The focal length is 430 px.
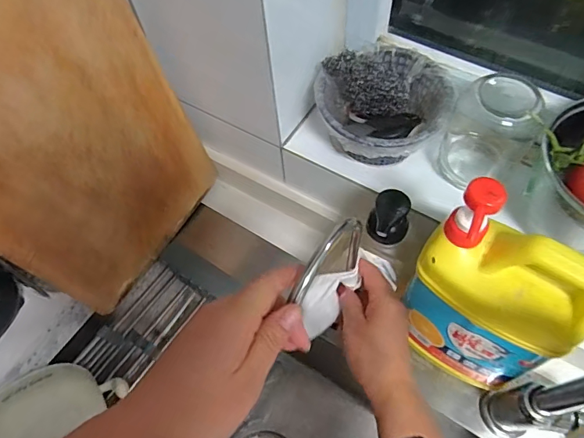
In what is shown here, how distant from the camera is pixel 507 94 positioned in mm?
404

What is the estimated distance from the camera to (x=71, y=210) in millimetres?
480

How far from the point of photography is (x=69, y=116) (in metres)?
0.43

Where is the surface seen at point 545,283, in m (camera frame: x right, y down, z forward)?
(0.207, 0.053, 0.346)

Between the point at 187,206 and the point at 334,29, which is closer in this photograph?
the point at 334,29

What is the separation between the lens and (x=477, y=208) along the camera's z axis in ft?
1.05

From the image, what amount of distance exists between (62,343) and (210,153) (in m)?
0.32

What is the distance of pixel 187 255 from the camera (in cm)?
71.5

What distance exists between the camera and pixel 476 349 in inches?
16.00

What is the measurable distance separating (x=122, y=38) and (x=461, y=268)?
39.9 cm

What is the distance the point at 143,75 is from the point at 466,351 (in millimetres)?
450

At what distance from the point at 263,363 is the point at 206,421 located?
4.4cm

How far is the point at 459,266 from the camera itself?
1.187 feet

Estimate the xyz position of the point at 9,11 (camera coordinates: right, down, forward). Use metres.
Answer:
(-0.222, -0.164, 0.350)

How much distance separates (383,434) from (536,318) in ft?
0.50

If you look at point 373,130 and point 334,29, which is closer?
point 373,130

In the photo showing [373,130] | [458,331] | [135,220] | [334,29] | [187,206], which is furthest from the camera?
[187,206]

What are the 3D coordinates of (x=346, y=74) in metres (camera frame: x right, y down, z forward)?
(0.062, -0.165, 0.491)

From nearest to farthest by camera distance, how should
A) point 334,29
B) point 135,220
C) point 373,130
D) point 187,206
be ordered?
point 373,130, point 334,29, point 135,220, point 187,206

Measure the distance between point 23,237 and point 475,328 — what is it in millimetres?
449

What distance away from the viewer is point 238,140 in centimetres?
58.4

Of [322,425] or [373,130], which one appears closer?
[373,130]

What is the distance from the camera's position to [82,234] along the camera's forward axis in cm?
50.5
